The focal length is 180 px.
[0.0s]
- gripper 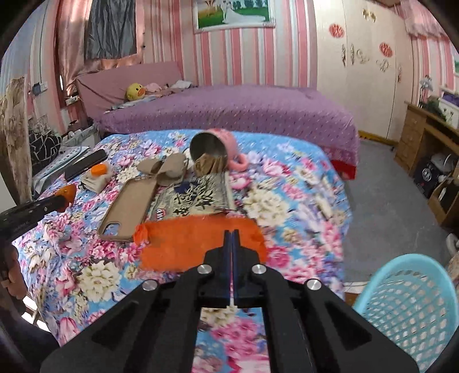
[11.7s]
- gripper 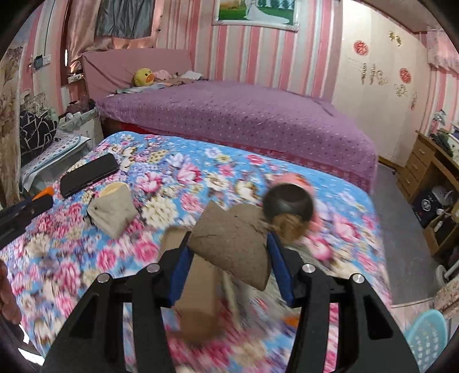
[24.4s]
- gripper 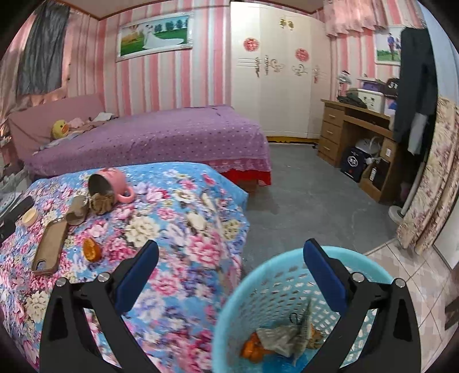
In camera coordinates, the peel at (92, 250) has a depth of 18.9 cm.
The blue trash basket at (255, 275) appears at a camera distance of 18.5 cm.
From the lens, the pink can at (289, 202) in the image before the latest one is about 23.9 cm away.
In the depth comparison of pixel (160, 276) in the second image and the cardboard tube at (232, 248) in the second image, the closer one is pixel (160, 276) in the second image.
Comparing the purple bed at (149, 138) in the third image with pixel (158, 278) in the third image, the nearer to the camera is pixel (158, 278) in the third image.
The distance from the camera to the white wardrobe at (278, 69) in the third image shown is 195.6 cm.
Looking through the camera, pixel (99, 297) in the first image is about 13.1 cm away.
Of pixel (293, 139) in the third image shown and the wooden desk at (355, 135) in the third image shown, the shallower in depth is the wooden desk at (355, 135) in the third image shown.
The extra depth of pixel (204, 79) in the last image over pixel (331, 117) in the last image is 76.7 cm.
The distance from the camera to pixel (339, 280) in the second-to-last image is 6.5 cm.
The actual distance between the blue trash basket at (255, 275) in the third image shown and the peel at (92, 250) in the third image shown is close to 23.1 cm.
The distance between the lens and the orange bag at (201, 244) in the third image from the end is 16.9 cm.
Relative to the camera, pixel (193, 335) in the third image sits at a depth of 12.7 cm.
